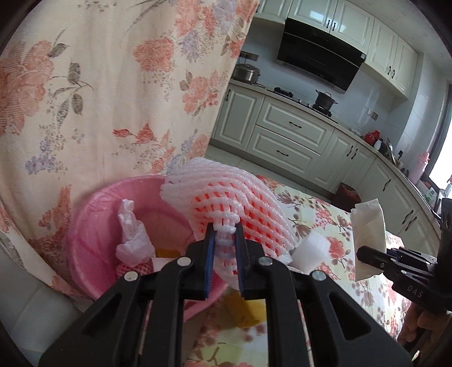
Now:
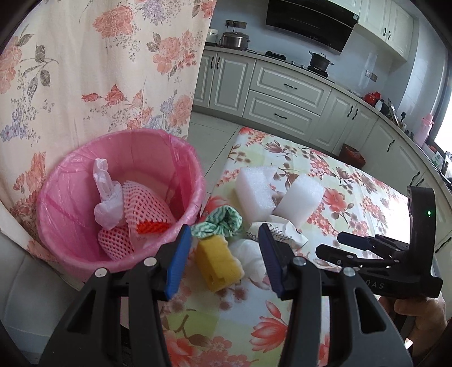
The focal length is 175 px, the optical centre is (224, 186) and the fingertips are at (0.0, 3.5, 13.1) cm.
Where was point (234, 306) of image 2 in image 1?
[255, 338]
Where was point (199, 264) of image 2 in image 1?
[230, 307]
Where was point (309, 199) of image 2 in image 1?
[318, 254]
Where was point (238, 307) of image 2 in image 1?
[259, 339]
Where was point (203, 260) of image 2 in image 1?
[237, 305]
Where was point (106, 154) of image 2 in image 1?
[134, 196]
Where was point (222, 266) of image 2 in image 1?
[258, 311]
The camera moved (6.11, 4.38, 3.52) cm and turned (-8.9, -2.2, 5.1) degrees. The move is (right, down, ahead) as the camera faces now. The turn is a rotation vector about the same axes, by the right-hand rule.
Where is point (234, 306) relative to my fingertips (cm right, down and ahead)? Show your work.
In image 1: (255, 338)
Lens distortion: too large to triangulate
Estimated depth ~ 17.8 cm
Right of the camera ~ 1.2 cm
Down from the camera ~ 14.9 cm
Offset = (right, down, depth) - fingertips = (1.2, 14.9, 17.8) - (0.0, 3.5, 13.1) = (1.2, 11.4, 4.7) cm
If I closed now, would that point be between the fingertips? no
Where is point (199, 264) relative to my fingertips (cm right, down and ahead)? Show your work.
In image 1: (230, 307)
Lens distortion: too large to triangulate
Estimated depth ~ 18.3 cm
Right of the camera ~ -2.8 cm
Down from the camera ~ 8.9 cm
Offset = (right, down, depth) - fingertips = (-2.8, 8.9, 18.3) - (0.0, 3.5, 13.1) = (-2.8, 5.4, 5.2) cm
If I closed now, would that point be between the fingertips? no
